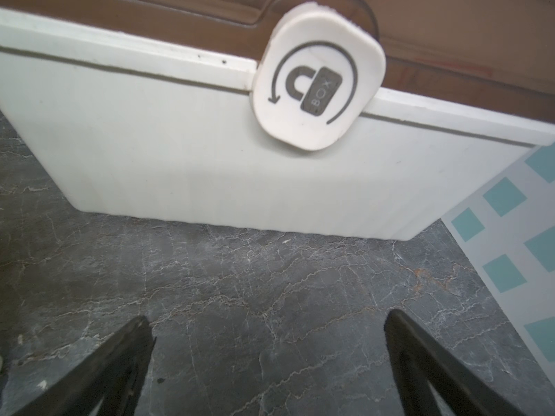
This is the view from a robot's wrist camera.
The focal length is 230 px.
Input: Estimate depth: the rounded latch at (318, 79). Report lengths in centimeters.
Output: roughly 10.3 centimeters
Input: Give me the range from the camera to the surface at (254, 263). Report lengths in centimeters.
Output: roughly 19.3 centimeters
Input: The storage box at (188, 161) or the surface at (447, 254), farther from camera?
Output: the surface at (447, 254)
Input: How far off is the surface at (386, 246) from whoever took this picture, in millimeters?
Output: roughly 241 millimeters
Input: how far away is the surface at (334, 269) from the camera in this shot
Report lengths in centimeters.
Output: roughly 20.9 centimeters
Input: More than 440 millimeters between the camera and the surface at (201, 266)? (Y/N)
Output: N
